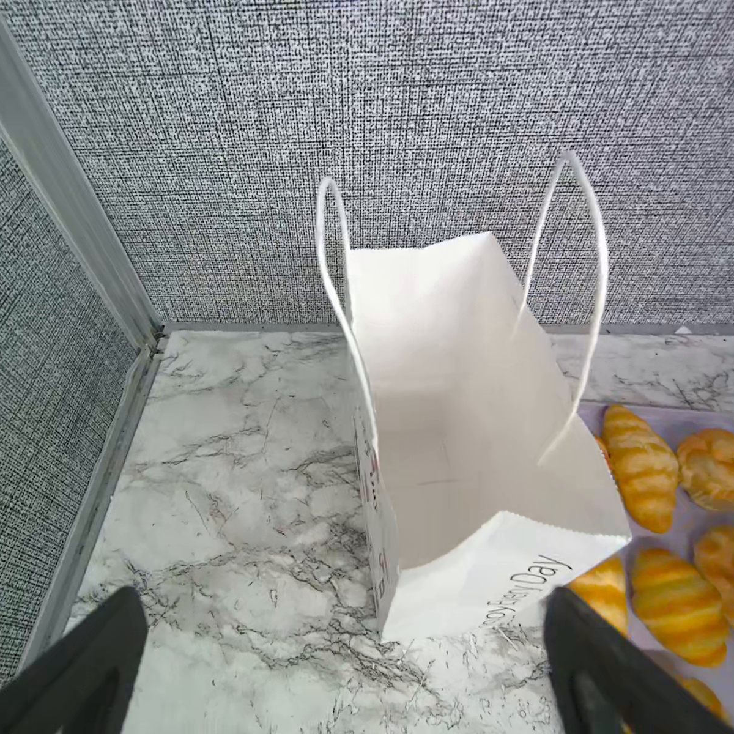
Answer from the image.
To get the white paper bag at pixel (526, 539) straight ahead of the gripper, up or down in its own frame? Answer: Down.
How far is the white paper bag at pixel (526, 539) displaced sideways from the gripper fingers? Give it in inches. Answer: Right: 3.7 inches.
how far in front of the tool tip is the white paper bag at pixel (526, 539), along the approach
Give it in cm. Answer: 8.3 centimeters.
